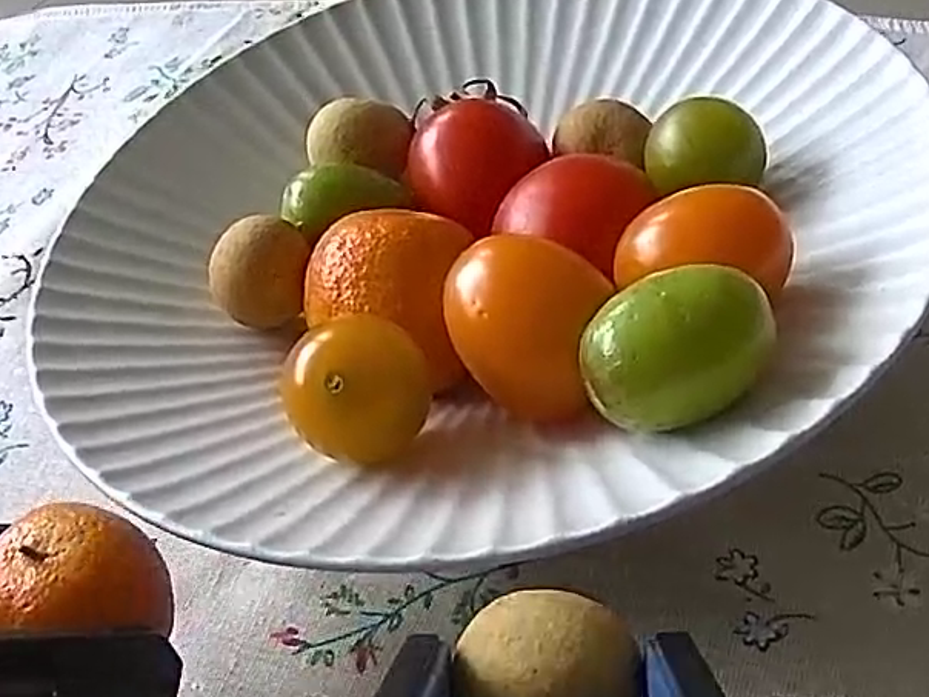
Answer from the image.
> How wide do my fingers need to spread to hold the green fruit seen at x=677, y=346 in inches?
1.4
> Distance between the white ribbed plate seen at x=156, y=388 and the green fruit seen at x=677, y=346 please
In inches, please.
4.5
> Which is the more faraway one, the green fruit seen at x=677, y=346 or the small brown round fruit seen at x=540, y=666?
green fruit
